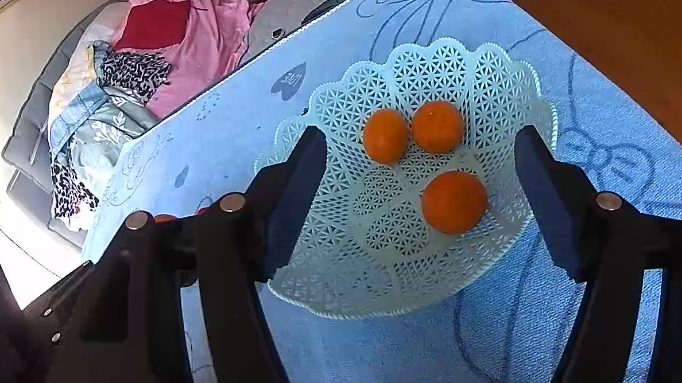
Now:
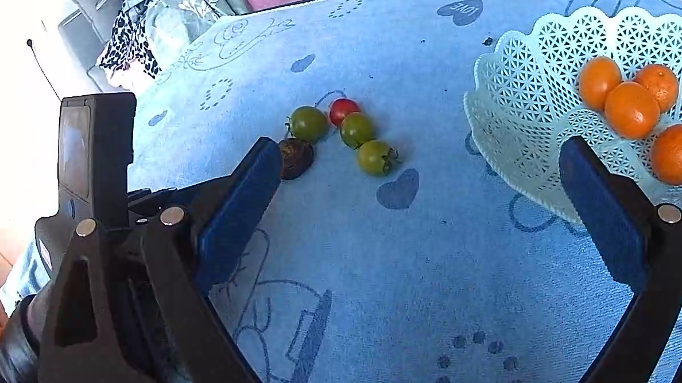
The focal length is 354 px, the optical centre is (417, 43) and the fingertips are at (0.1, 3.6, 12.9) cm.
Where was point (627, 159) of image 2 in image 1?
[415, 211]
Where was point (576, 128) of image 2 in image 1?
[369, 189]
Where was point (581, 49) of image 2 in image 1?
[364, 104]
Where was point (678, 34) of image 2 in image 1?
[454, 56]
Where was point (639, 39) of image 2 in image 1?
[419, 73]
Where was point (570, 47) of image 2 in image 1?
[352, 107]
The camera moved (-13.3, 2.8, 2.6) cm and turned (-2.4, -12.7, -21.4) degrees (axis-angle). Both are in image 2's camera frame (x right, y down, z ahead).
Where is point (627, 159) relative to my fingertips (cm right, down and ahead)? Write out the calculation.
In image 1: (415, 211)
Lens distortion: too large to triangulate
Estimated depth ≈ 19.7 cm
Right of the camera ≈ 14.1 cm
Down from the camera ≈ 7.7 cm
From the fingertips = (right, down, depth) - fingertips = (14.1, 7.7, 19.7) - (0.1, 3.6, 12.9) = (14.0, 4.1, 6.8) cm
Would closing now pinch that exact spot? no
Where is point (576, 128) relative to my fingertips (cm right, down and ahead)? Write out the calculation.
In image 1: (369, 189)
Lens distortion: too large to triangulate
Estimated depth ≈ 23.5 cm
Right of the camera ≈ 11.6 cm
Down from the camera ≈ 6.2 cm
From the fingertips = (right, down, depth) - fingertips = (11.6, 6.2, 23.5) - (0.1, 3.6, 12.9) = (11.5, 2.6, 10.6) cm
Would closing now pinch that exact spot? no
